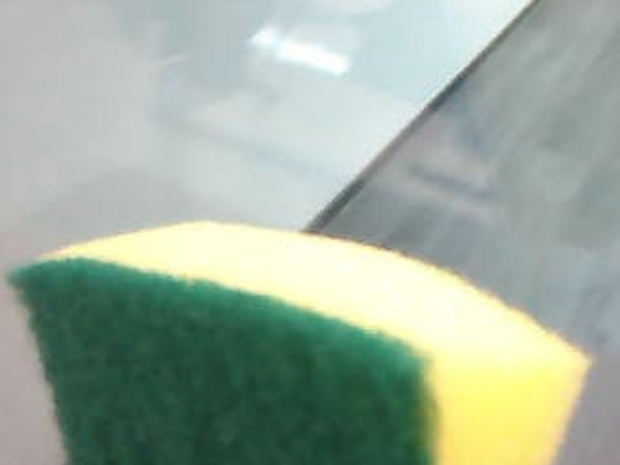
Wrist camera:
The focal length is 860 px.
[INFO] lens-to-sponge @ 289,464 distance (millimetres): 86
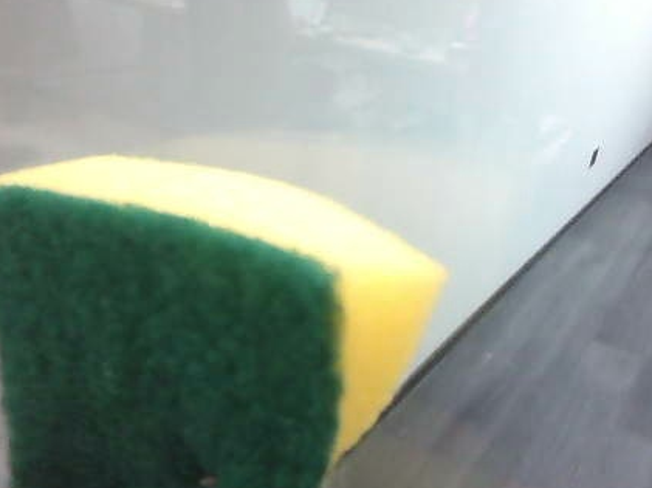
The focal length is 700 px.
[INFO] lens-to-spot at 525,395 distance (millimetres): 2068
